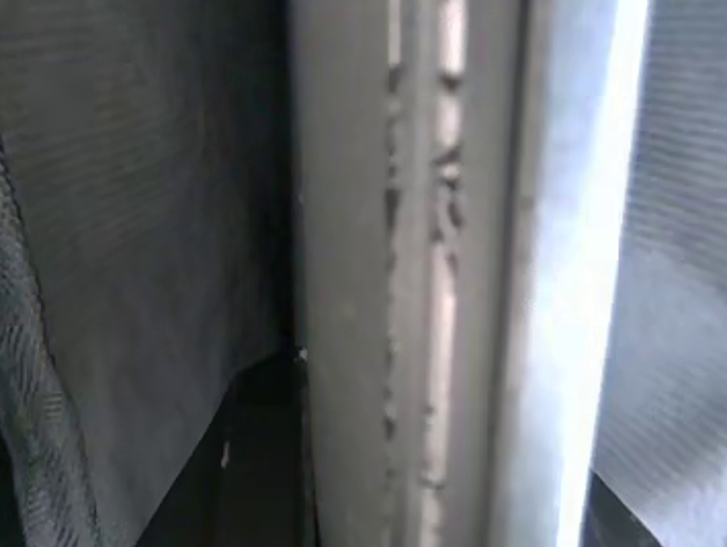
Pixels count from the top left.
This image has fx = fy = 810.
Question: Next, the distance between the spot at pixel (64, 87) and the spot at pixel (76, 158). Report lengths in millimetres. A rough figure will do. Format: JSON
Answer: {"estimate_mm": 7}

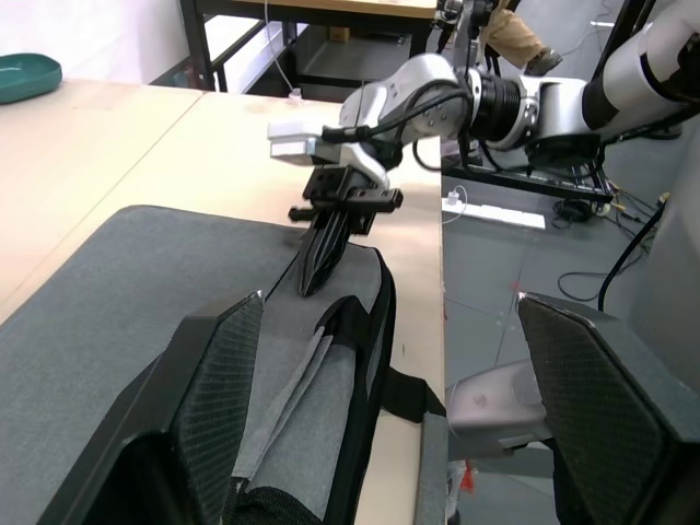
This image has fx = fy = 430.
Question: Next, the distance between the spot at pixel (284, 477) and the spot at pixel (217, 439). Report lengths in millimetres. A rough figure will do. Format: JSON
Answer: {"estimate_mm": 192}

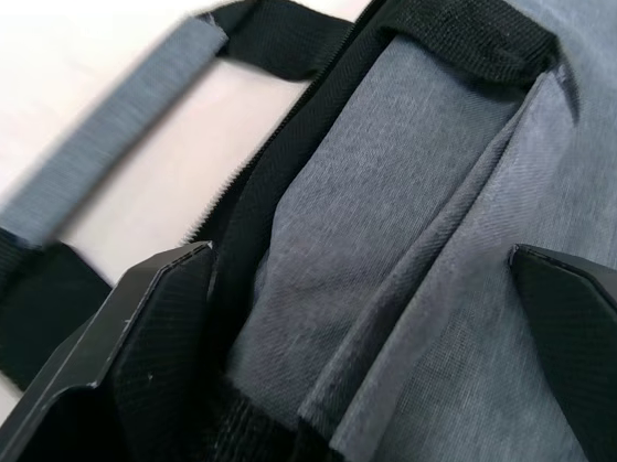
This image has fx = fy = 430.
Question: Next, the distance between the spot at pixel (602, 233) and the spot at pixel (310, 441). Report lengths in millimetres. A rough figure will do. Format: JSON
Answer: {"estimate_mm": 94}

